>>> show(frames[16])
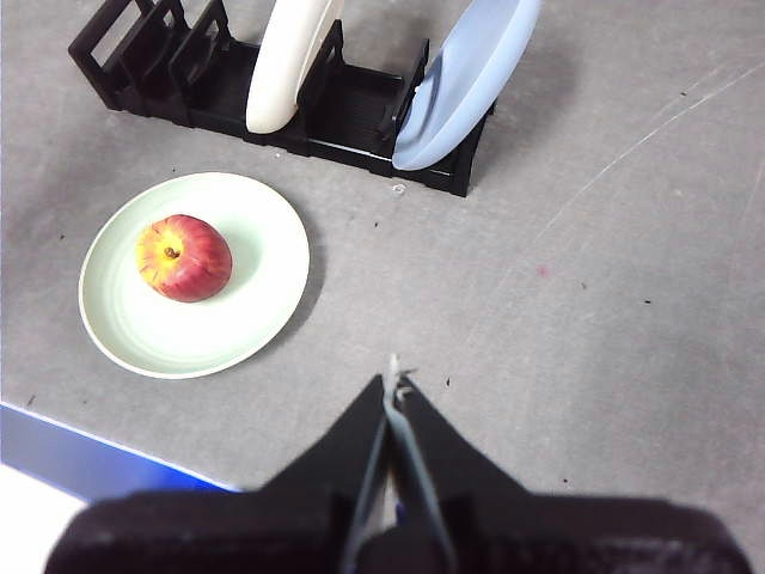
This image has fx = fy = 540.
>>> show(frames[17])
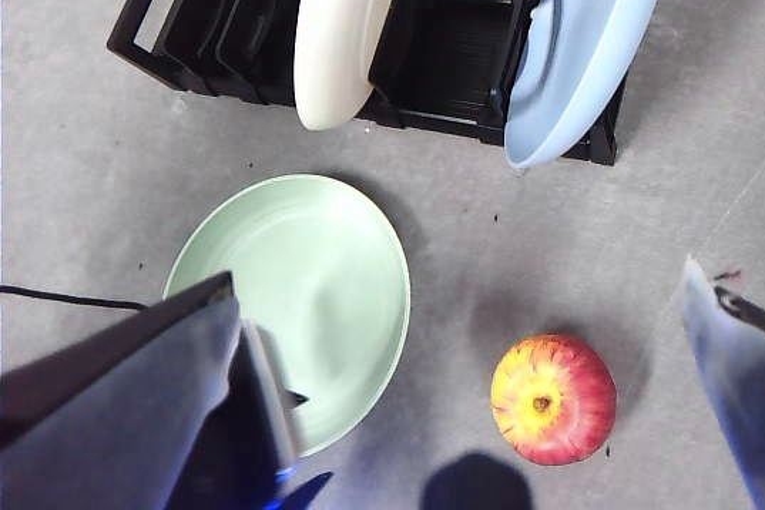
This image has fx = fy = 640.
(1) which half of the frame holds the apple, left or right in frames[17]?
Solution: Right.
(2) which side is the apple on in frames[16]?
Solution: Left.
